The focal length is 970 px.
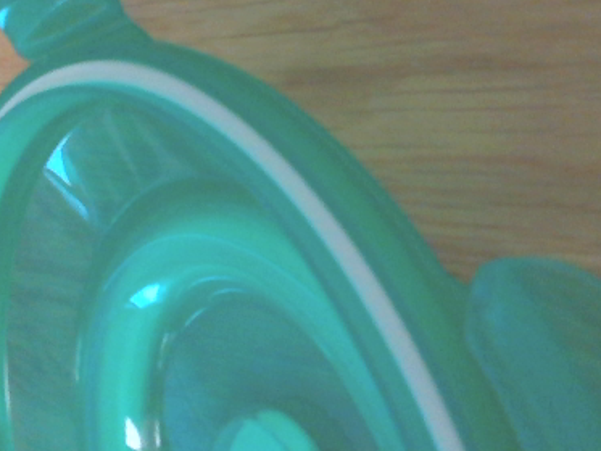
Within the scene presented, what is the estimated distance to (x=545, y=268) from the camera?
141 mm

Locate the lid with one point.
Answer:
(244, 363)

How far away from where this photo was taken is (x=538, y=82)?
0.456 ft

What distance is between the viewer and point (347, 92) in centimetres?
16.2

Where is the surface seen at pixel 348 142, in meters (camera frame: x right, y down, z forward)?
(0.008, -0.014, 0.163)

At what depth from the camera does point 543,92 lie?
0.14m

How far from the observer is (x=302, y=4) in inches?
6.57

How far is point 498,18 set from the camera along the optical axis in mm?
142

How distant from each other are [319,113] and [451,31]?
2.9cm

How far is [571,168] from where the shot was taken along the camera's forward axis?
5.40 inches

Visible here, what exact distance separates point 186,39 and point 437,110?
0.06m

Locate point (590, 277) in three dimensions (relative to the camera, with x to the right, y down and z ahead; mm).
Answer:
(40, 7, 137)

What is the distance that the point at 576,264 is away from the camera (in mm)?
138
